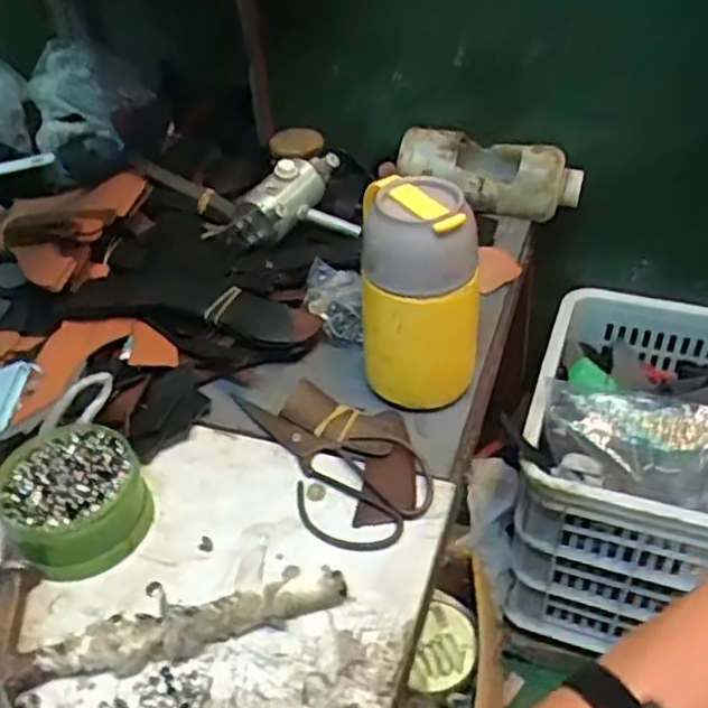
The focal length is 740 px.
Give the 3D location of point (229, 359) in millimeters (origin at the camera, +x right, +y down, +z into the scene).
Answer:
(-117, 5, 693)

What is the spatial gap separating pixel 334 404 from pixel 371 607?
193 mm

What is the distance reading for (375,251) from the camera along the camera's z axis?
1.856 ft

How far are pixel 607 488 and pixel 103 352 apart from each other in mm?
527

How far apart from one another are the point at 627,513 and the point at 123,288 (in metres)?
0.565

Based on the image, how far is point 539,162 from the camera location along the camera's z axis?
0.874m

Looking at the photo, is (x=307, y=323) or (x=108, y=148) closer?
(x=307, y=323)

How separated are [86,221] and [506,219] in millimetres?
478

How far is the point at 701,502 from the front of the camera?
2.596 ft

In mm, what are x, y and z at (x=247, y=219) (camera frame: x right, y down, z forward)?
(-114, -143, 785)

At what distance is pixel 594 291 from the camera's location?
39.42 inches

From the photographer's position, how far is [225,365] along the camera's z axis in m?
0.692

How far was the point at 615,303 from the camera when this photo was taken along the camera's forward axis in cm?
100.6

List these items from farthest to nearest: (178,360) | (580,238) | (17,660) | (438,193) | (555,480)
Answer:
(580,238), (555,480), (178,360), (438,193), (17,660)

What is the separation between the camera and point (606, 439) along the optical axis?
32.25 inches

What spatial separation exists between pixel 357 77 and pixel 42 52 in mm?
446

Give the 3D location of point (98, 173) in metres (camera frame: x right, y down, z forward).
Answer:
(-0.340, -0.240, 0.982)

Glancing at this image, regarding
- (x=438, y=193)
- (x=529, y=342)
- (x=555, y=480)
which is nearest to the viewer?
(x=438, y=193)

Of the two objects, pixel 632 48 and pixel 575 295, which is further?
pixel 575 295

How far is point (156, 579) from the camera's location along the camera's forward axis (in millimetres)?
539

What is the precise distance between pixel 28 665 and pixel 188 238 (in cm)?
44.5

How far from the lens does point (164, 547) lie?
56.3 cm

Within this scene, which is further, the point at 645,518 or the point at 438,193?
the point at 645,518
